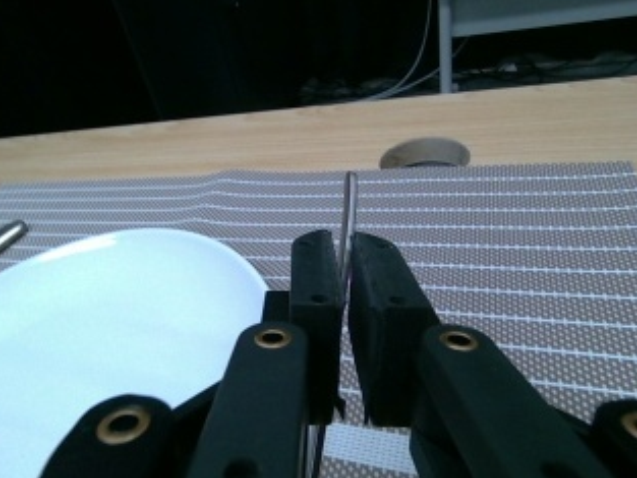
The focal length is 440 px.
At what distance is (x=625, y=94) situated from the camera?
262 mm

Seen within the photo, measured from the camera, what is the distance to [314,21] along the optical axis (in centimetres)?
180.4

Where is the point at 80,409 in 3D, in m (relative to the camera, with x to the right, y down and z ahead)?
(-0.091, 0.065, 0.165)

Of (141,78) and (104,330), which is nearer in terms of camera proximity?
(104,330)

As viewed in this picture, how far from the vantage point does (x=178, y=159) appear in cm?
32.4

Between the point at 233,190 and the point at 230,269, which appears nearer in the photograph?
the point at 230,269

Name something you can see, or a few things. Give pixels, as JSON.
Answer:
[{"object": "thin metal utensil handle", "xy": [349, 210]}]

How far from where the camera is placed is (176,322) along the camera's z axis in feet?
0.616

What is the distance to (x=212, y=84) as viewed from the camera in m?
1.374

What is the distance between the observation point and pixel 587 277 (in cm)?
16.9

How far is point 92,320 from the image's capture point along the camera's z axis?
20.1cm

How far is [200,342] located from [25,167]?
0.313 m

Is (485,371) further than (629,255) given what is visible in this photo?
No

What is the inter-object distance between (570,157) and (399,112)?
0.380 feet

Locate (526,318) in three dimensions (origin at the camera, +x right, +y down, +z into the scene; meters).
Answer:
(0.074, 0.028, 0.161)

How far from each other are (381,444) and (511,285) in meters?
0.080

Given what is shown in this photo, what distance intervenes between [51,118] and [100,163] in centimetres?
115.3

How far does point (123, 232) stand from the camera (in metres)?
0.226
